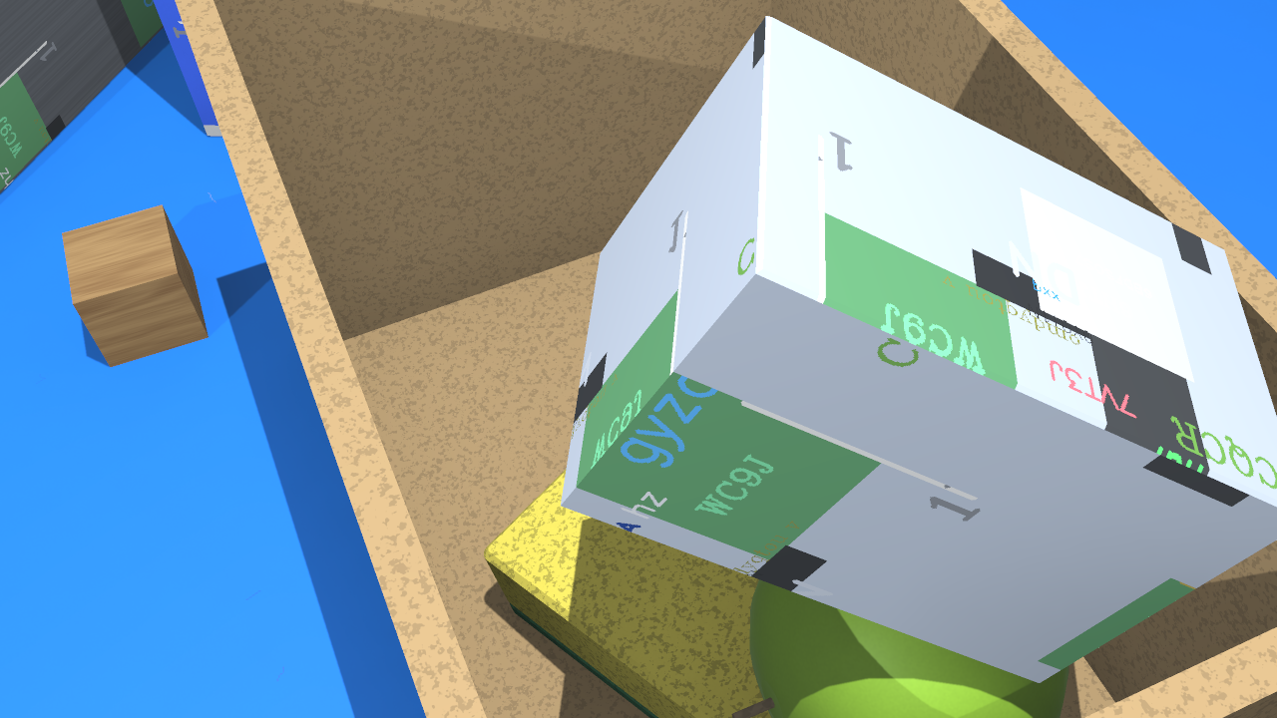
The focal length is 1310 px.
the spot at 21,544 depth value = 45.3cm
the box near 918,371 depth value = 21.1cm
the spot at 852,12 depth value = 40.6cm
the spot at 1098,177 depth value = 31.6cm
